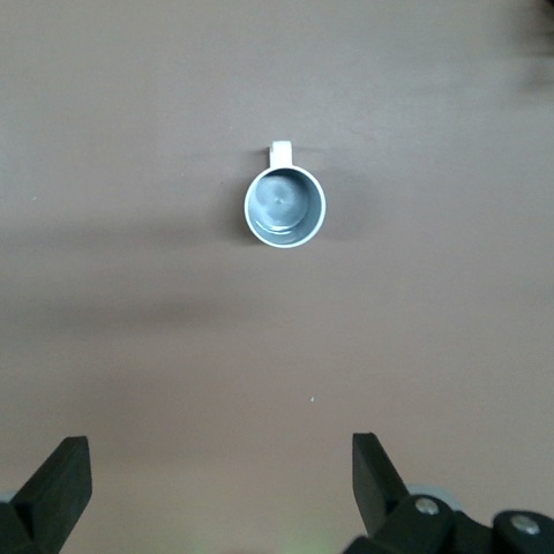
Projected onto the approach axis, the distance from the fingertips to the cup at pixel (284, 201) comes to 38.6 centimeters.
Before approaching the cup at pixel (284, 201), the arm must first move 5.3 centimeters to the right and 10.8 centimeters up.
